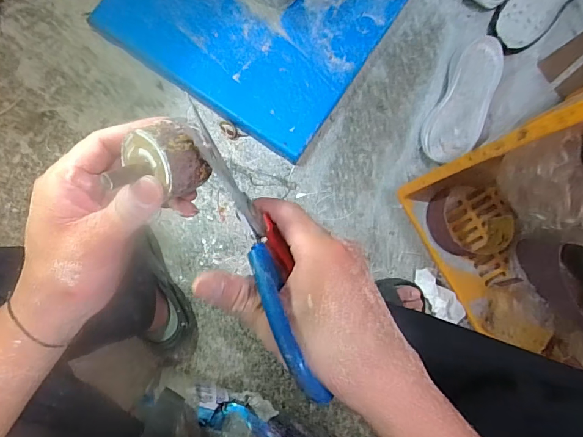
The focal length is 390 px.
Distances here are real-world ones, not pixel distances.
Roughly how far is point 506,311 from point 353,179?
38.5 cm

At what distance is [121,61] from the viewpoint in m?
0.80

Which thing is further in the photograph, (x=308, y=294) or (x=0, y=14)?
(x=0, y=14)

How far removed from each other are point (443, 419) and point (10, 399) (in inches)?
10.27

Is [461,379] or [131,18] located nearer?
[461,379]

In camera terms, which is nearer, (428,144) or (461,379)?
(461,379)

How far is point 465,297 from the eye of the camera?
81.0 cm

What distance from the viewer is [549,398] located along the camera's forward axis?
38.3cm

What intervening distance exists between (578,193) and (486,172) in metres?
0.14

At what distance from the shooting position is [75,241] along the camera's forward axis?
0.20 m

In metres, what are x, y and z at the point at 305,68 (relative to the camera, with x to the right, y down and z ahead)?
(0.024, -0.291, 0.780)

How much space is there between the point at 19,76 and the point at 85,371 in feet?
2.00

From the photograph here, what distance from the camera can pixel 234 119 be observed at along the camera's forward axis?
770 millimetres

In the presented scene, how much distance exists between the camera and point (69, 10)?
0.79 m

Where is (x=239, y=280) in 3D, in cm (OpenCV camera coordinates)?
(-3.0, 3.5, 21.6)

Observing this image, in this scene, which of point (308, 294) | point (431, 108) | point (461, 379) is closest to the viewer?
point (308, 294)

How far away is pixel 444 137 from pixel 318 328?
715 millimetres

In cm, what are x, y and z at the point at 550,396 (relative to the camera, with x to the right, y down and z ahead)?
(23.1, 16.1, 38.2)

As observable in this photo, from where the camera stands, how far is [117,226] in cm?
21.4

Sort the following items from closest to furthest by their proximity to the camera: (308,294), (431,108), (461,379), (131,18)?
(308,294)
(461,379)
(131,18)
(431,108)

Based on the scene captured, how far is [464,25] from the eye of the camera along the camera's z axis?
0.89 meters

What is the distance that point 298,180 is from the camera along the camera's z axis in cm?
80.1

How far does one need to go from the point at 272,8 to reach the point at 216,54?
14.1 cm
